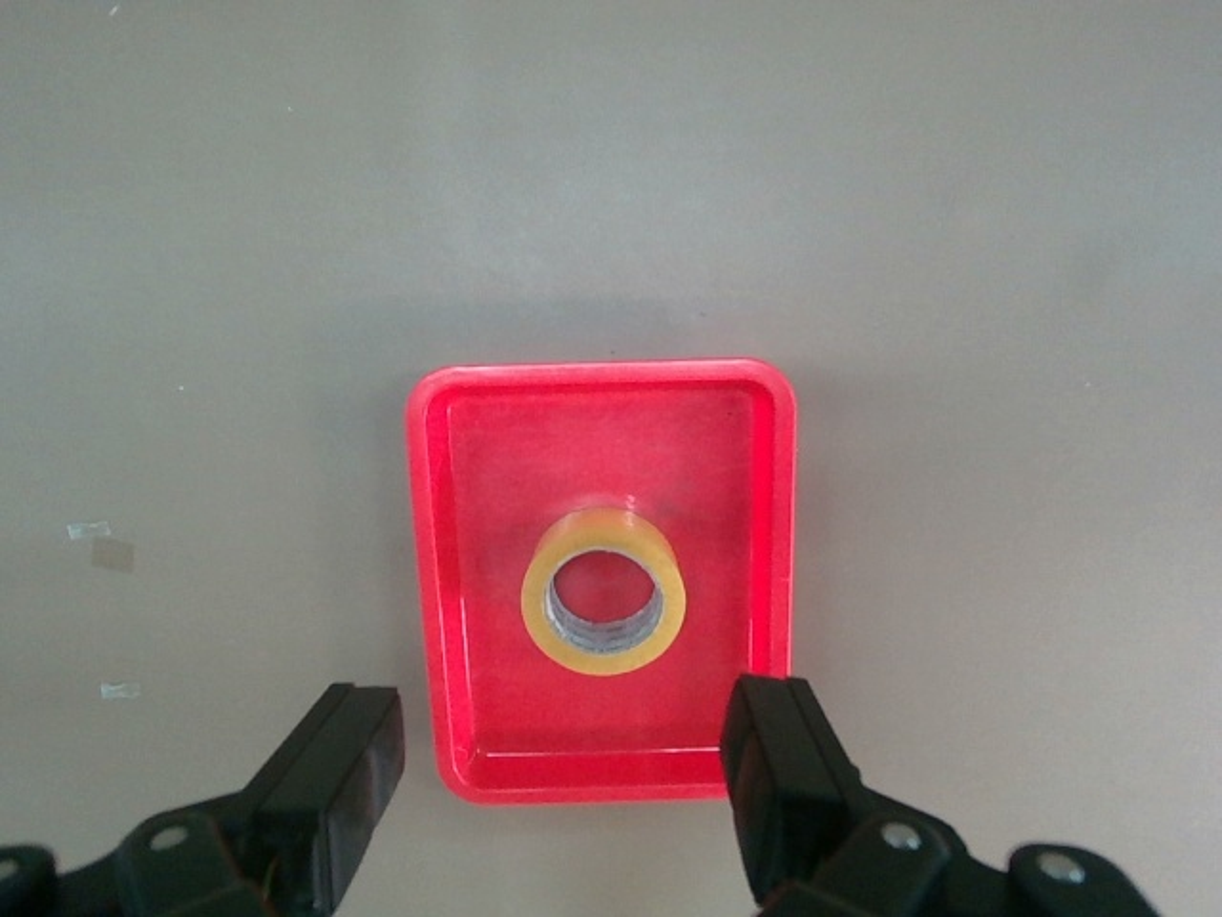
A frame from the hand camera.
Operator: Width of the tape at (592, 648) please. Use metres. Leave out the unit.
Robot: 0.111
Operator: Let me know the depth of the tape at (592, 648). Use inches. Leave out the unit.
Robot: 20.6
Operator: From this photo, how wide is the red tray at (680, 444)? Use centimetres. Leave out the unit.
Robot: 26.3
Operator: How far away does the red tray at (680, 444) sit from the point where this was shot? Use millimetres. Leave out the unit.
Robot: 535
